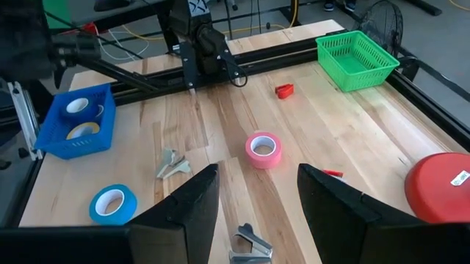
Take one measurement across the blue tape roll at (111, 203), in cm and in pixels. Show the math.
True size ≈ 6.7 cm
Opposite edges: (90, 204), (136, 204)
Apparent size = 136 - 90 = 46 px
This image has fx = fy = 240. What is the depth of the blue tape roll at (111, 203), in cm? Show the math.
Distance = focal length × true size / apparent size = 240 × 6.7 / 46 = 35.0 cm
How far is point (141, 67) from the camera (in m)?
0.65
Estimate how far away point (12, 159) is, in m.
1.22
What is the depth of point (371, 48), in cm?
52.8
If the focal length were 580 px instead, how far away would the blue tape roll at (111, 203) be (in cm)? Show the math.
Distance = focal length × true size / apparent size = 580 × 6.7 / 46 = 84.5 cm
